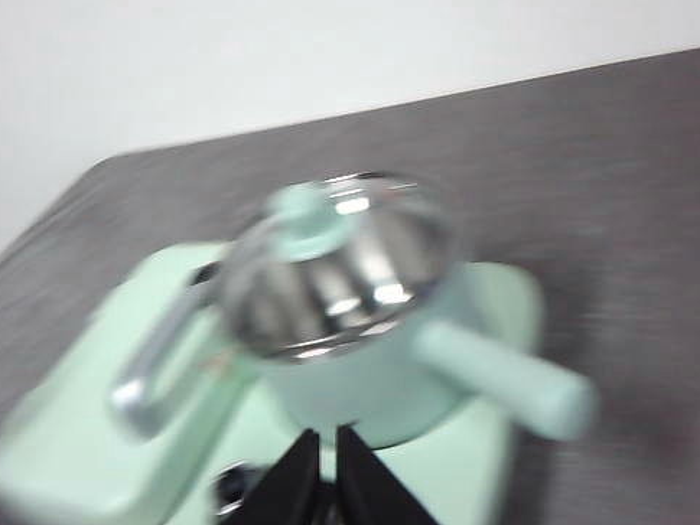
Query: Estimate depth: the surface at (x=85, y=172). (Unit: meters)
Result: 1.079 meters.
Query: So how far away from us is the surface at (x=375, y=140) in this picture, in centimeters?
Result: 78.2 centimeters.
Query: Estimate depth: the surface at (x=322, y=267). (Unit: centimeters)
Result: 37.0 centimeters.
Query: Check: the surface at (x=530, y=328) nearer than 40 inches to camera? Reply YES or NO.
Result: YES.
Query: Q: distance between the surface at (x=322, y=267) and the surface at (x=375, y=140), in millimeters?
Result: 439 millimeters.
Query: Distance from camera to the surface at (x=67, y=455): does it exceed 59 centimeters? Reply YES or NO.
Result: NO.
